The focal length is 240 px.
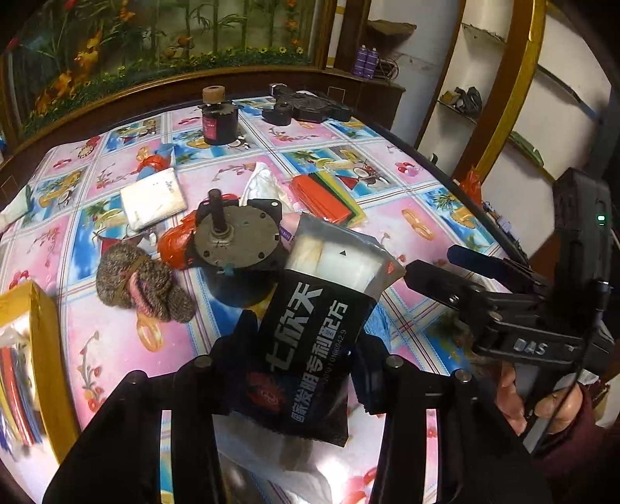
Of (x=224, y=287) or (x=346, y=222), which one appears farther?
(x=346, y=222)

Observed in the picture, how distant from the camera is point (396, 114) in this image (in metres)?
1.365

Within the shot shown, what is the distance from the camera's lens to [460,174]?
990 millimetres

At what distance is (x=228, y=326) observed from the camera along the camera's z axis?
16.5 centimetres

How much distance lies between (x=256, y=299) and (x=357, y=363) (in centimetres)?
10.0

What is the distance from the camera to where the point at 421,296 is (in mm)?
201

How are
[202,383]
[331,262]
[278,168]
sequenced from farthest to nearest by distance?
[278,168], [331,262], [202,383]

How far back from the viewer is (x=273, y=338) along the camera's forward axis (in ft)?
0.332

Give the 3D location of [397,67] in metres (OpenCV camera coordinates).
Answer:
(0.669, -1.263, 1.138)

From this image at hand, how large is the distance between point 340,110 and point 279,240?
40.4cm

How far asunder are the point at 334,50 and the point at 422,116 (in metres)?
0.713

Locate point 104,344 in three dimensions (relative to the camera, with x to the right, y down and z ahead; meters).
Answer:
(-0.155, 0.072, 0.134)

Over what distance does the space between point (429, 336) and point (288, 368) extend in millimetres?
144

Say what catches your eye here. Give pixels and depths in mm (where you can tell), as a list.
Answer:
- white tissue pack (153, 200): 200 mm
- dark jar (219, 124): 295 mm
- yellow-rimmed tray (42, 349)
- shaft (217, 212): 130 mm

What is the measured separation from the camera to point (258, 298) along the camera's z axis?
17.4 cm

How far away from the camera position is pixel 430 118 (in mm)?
966

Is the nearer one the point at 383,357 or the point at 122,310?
the point at 383,357

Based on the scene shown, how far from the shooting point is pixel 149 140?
1.072ft
